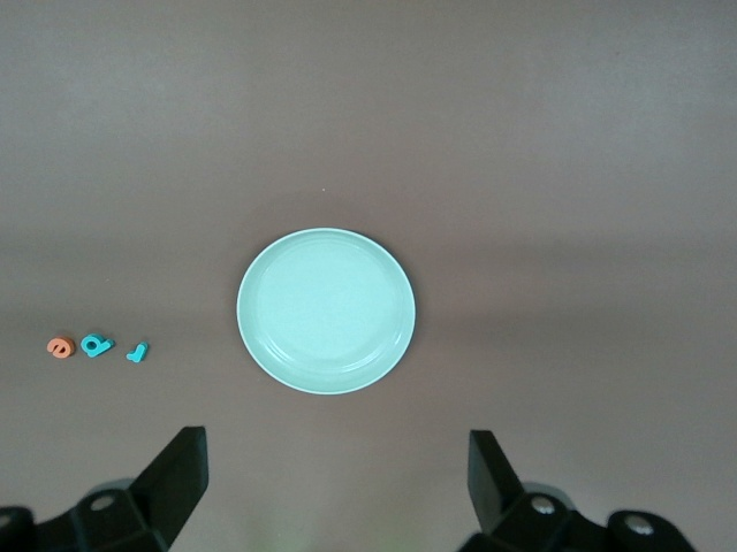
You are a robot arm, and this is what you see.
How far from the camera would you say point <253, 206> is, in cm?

48.6

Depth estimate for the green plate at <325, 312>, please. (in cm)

51.8

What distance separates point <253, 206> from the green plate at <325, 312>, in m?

0.143

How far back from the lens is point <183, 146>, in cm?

46.8

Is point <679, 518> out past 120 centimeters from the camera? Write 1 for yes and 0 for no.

0

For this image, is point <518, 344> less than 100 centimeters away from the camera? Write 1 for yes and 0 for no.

1

